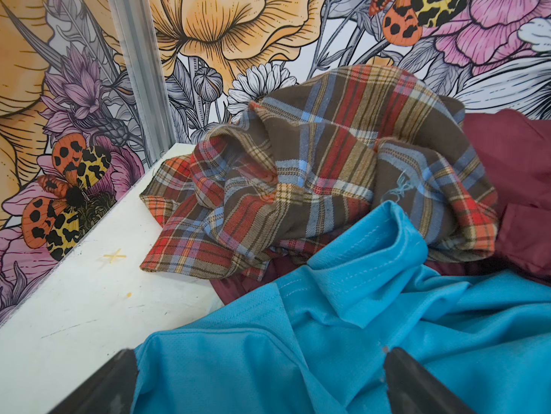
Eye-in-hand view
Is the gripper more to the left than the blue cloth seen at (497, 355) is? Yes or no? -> yes
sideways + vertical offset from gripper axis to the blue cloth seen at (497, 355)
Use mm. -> right 128 mm, down 34 mm
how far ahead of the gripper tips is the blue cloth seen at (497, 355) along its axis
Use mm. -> 29 mm
